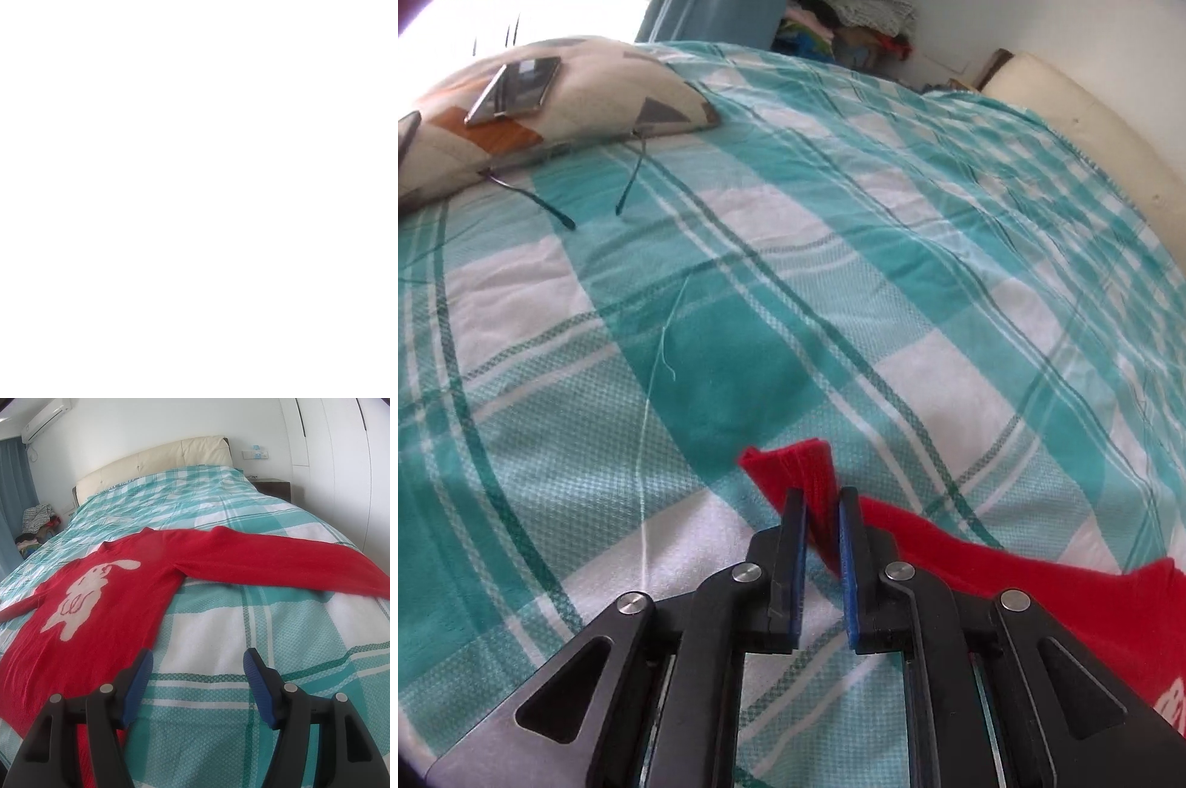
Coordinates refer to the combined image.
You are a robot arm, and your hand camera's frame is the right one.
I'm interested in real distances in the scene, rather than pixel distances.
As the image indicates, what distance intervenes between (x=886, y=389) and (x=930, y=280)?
12.4cm

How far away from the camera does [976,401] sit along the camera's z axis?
204 millimetres

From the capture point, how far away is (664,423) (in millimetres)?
150

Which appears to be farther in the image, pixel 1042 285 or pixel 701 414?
pixel 1042 285

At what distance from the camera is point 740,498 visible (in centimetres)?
14.4

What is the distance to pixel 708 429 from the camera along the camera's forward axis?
0.156 m

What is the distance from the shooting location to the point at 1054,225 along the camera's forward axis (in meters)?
0.570

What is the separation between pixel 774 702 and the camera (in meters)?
0.100

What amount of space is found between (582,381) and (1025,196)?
2.734 feet

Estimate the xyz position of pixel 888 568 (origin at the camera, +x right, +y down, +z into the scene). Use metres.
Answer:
(0.020, 0.038, 0.073)

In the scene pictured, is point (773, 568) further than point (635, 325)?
No

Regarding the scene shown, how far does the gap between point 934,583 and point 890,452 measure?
0.105 metres

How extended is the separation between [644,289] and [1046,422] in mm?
273

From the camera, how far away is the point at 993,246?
1.121ft

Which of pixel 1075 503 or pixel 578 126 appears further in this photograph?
pixel 578 126

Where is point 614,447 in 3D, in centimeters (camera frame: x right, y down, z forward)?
(-7.1, 2.0, 13.6)

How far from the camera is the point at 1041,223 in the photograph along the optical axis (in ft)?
1.757
